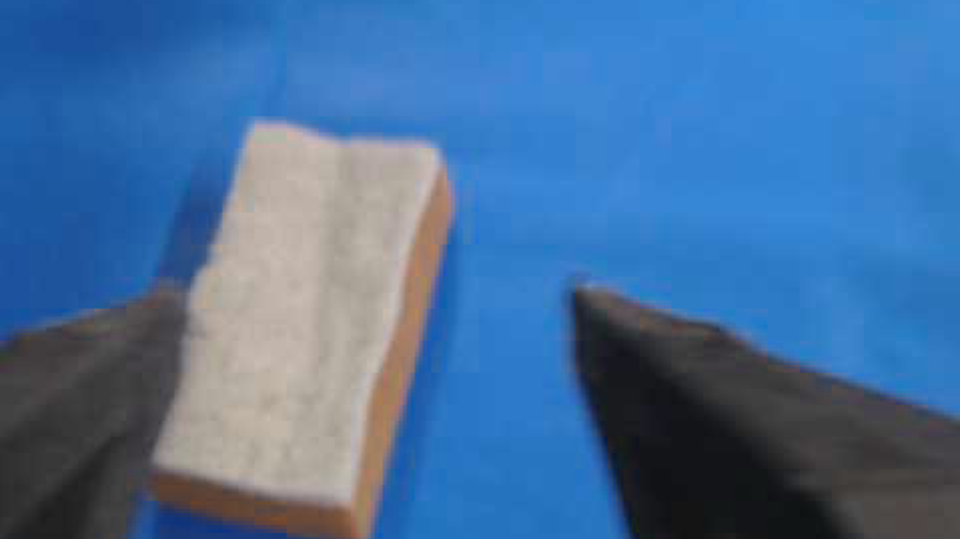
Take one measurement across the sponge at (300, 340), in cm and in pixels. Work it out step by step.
Actual size ≈ 9.4 cm
Opposite edges: (256, 526), (347, 142)
Size in the image = √((347 - 256)² + (526 - 142)²) = 395 px
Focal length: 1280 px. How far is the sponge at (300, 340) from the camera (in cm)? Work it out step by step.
Distance = focal length · actual size / size in the image = 1280 · 9.4 / 395 = 30.5 cm
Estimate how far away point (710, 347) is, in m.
0.131
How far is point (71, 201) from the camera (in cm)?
36.2
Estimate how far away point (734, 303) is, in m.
0.321
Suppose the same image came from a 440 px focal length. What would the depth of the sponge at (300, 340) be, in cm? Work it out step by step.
Distance = focal length · actual size / size in the image = 440 · 9.4 / 395 = 10.5 cm
